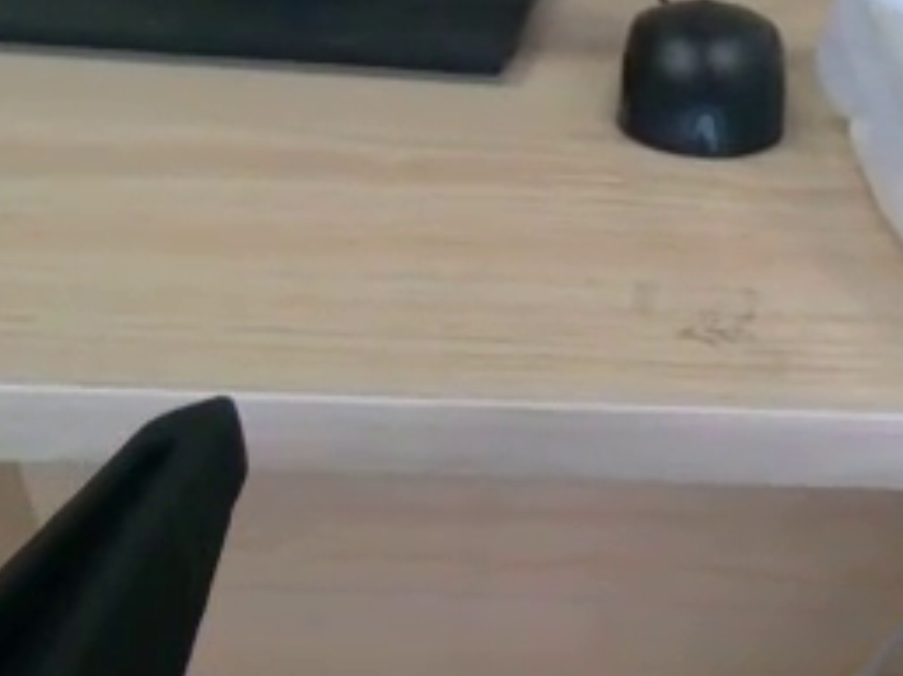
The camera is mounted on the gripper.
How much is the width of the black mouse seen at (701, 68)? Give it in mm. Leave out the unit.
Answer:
46
